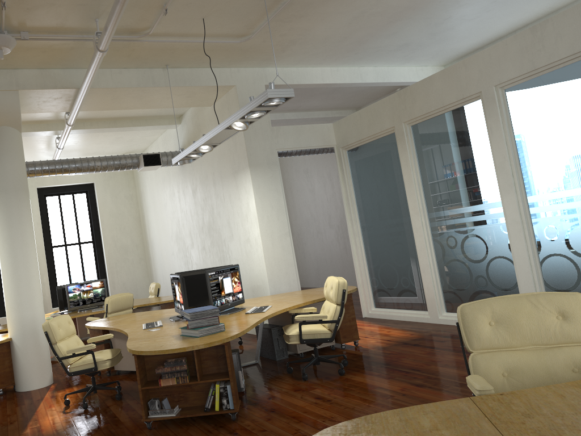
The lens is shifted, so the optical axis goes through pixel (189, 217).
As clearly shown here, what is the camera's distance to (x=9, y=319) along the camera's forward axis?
7014 mm

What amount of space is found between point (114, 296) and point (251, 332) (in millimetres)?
2439

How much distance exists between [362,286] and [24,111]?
6296 millimetres

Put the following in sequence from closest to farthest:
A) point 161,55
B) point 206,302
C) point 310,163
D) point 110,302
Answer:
1. point 206,302
2. point 161,55
3. point 110,302
4. point 310,163

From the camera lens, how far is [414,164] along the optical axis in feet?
24.0

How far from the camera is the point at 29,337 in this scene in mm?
6950

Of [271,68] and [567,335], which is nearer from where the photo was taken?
[567,335]

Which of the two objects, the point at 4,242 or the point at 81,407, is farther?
the point at 4,242

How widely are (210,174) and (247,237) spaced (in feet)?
5.63

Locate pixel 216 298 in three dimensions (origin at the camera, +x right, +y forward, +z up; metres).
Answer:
(0.31, 5.94, -0.95)

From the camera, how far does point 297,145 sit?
8.54 meters

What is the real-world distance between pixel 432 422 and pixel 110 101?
7.13 meters

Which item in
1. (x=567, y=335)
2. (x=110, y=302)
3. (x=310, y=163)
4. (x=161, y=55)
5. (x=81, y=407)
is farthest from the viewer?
(x=310, y=163)

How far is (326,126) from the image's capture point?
8.80m

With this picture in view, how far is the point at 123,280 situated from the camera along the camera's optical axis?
1421cm

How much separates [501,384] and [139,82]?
6.34m

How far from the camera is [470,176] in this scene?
6530 mm

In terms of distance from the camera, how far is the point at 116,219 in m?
14.3

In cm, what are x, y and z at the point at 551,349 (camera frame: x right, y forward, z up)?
(186, 259, -68)

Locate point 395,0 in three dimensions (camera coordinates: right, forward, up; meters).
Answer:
(2.74, 6.71, 2.90)

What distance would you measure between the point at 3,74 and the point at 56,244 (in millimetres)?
14954

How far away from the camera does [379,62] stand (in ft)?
30.0

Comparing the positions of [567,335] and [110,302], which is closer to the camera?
[567,335]
